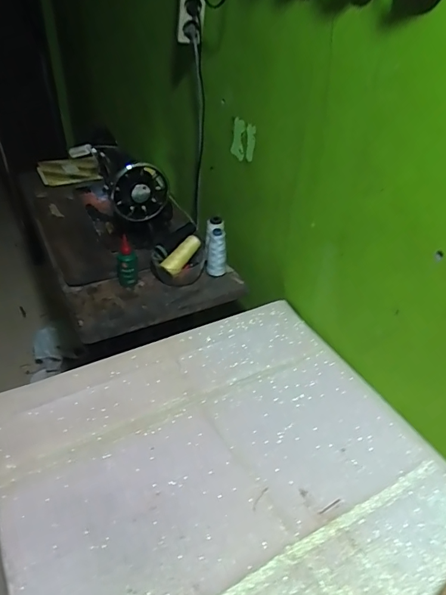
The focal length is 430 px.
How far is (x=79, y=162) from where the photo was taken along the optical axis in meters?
1.377

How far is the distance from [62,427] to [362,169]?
0.614 m

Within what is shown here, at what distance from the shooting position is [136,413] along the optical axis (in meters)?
0.709

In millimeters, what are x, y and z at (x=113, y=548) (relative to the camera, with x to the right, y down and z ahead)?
(-139, 318, 546)

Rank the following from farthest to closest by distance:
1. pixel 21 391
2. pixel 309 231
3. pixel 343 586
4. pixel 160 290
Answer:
pixel 160 290, pixel 309 231, pixel 21 391, pixel 343 586

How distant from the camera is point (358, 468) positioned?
638mm

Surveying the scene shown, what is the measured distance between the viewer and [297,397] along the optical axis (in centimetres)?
74.4

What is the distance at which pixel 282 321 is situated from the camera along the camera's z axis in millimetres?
880

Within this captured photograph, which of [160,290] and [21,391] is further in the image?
[160,290]

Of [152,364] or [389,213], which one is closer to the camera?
[389,213]

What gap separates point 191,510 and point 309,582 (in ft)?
0.559

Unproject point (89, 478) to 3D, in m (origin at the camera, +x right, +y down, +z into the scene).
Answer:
(-0.192, 0.259, 0.617)

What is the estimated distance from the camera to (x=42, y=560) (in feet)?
1.730

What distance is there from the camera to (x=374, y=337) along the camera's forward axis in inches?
28.90

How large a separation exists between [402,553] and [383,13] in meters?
0.675

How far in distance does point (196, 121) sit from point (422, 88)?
2.118ft

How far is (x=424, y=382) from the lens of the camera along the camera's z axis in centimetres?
67.4

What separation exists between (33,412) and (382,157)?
2.154 feet

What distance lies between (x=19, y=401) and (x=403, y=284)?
2.063ft

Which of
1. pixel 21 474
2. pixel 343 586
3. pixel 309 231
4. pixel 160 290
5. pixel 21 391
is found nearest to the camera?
pixel 343 586

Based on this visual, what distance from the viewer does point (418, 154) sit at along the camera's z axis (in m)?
0.564

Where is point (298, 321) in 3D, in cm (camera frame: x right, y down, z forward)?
(15.5, 5.0, 88.8)

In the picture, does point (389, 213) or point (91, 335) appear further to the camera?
point (91, 335)
